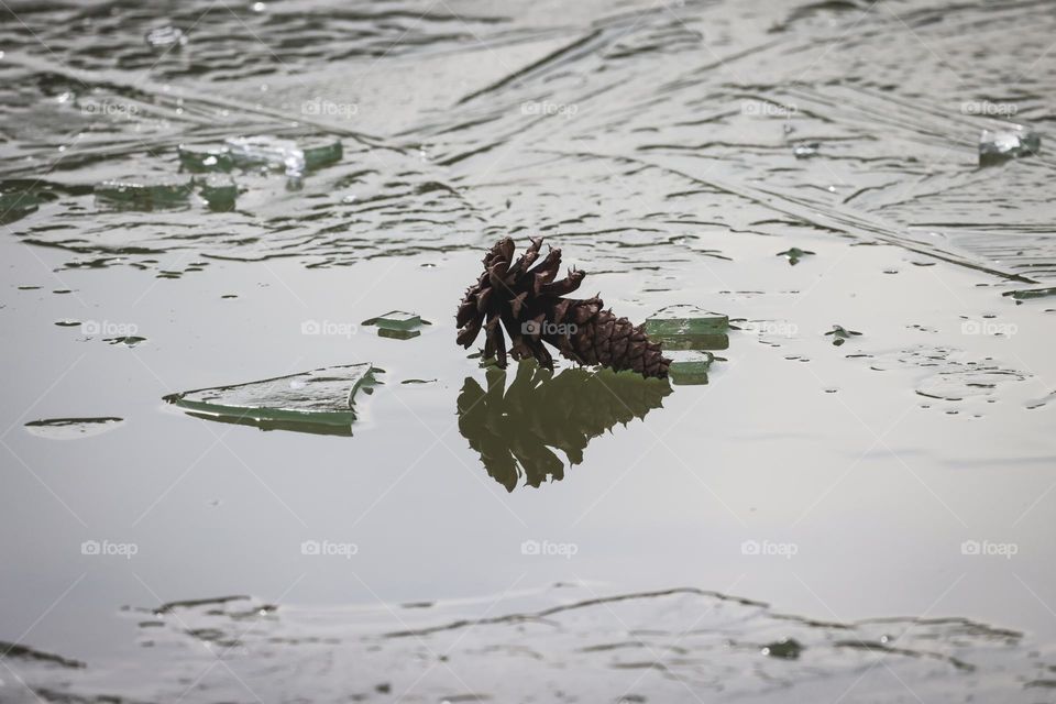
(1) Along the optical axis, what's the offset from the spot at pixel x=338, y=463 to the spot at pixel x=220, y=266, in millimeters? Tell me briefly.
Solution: I'd say 278 mm.
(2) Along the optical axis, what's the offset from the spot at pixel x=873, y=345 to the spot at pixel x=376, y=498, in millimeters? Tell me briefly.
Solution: I'd say -158 mm.
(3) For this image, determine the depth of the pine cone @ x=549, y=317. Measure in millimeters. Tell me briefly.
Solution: 1081 mm.
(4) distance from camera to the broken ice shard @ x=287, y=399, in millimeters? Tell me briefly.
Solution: I'd say 1058 mm.
